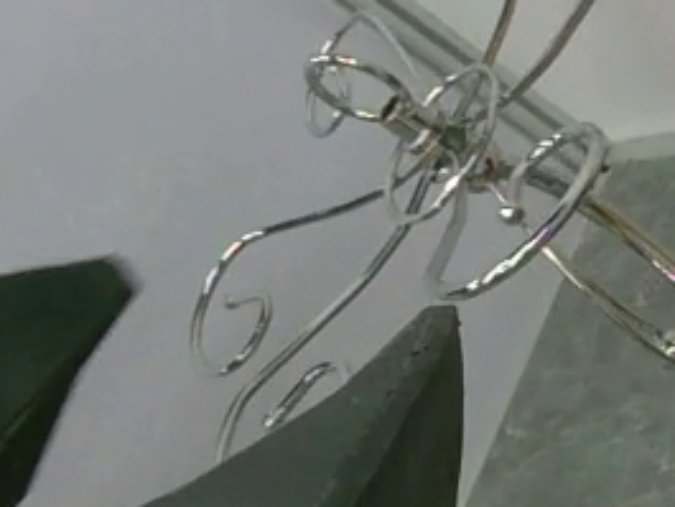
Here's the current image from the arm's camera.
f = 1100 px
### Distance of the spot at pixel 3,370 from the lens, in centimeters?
31 cm

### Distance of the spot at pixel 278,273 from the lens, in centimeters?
86 cm

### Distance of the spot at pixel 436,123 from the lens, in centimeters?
34 cm

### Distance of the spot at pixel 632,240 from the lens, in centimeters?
41 cm

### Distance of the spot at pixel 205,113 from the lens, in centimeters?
84 cm

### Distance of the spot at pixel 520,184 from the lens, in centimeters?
37 cm

